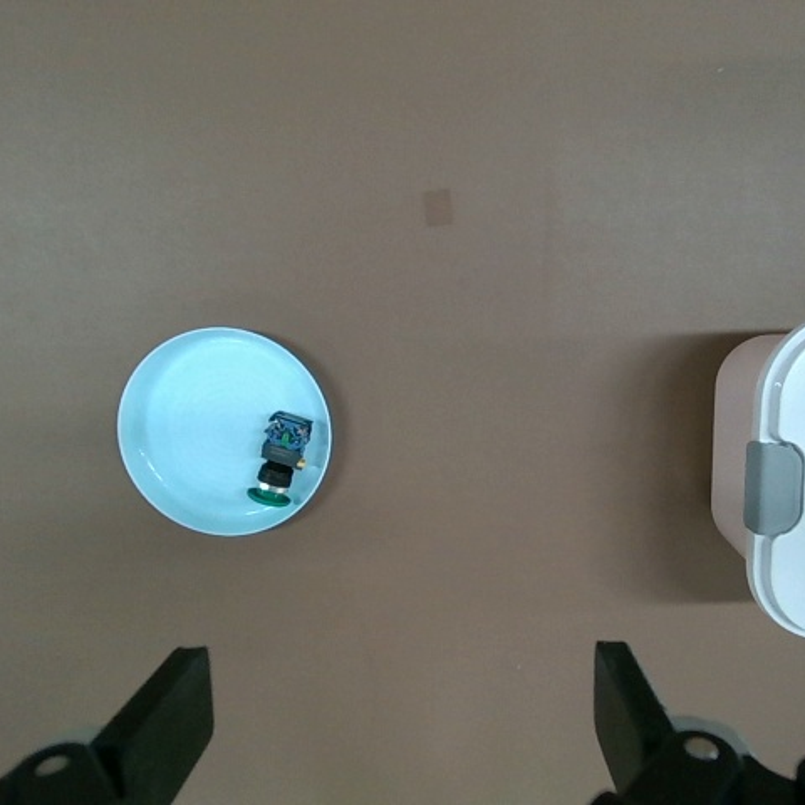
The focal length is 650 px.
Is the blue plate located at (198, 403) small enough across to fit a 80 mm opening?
No
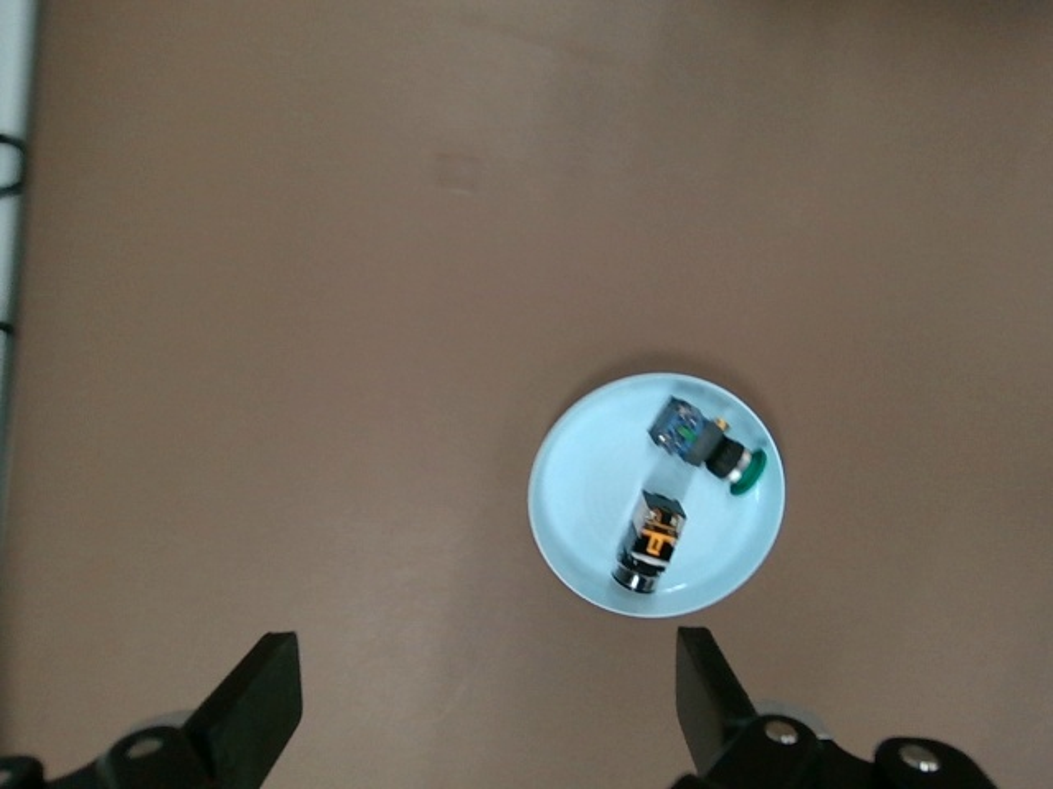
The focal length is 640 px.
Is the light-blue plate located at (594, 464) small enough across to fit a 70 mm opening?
No
